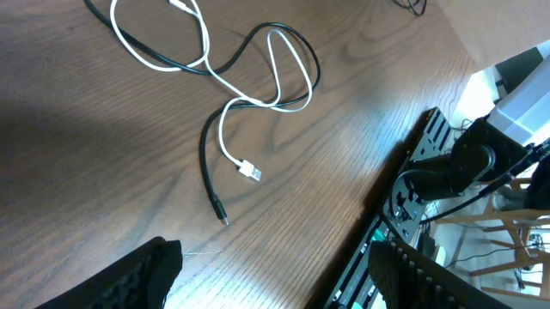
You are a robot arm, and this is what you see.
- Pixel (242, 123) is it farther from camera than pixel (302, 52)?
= No
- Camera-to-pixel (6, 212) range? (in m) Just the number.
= 0.202
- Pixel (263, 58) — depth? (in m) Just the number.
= 0.370
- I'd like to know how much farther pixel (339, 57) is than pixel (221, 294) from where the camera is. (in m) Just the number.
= 0.191
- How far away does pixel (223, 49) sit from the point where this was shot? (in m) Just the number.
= 0.341
